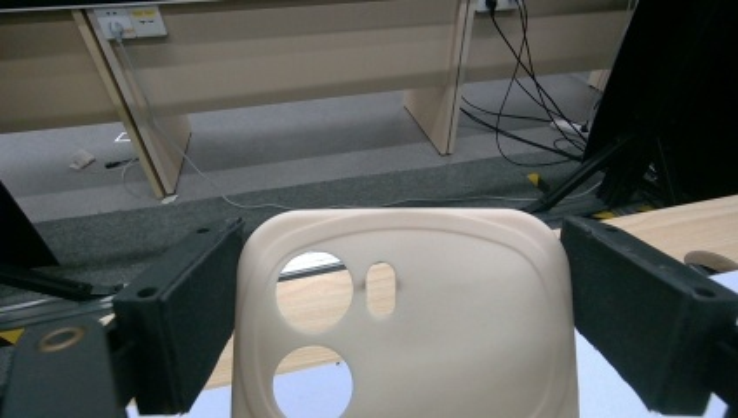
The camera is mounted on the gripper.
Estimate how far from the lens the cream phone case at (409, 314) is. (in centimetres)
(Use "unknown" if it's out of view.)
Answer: 9
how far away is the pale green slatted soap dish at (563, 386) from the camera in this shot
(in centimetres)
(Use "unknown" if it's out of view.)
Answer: unknown
